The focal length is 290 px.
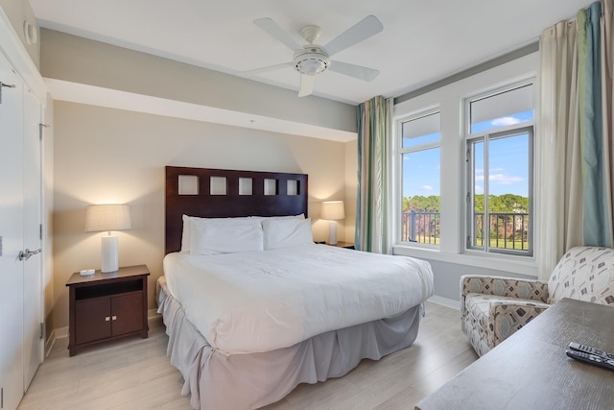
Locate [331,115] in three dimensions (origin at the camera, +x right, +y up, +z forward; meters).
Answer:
(0.36, 1.32, 4.33)

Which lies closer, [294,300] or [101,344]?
[294,300]

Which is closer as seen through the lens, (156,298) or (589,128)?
(589,128)

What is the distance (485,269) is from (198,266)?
3.08 m

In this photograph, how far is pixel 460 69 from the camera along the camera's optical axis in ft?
11.3

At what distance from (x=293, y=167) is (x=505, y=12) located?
3.00 m

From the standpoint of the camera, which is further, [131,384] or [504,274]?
[504,274]

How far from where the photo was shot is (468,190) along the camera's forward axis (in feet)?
11.8

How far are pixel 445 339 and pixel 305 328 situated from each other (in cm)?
174

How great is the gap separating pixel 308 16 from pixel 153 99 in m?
1.77

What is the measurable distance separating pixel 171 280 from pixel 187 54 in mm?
2263

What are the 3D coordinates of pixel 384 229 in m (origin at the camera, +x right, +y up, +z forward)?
(1.14, -0.37, 4.32)

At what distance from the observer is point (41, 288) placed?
97.0 inches

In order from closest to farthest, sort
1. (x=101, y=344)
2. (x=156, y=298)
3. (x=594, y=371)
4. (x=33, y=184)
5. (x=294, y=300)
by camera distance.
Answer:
(x=594, y=371) → (x=294, y=300) → (x=33, y=184) → (x=101, y=344) → (x=156, y=298)

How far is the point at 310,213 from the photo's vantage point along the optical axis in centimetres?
475

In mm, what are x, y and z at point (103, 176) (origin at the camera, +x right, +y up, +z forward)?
(-2189, 309, 3135)

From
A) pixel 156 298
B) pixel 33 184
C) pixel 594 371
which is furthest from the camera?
pixel 156 298

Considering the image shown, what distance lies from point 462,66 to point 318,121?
6.09ft

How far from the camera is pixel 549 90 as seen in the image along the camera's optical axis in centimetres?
268

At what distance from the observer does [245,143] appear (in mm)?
4086

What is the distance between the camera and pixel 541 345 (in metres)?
1.01

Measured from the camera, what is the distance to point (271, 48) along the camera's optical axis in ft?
9.43

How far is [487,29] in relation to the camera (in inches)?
103
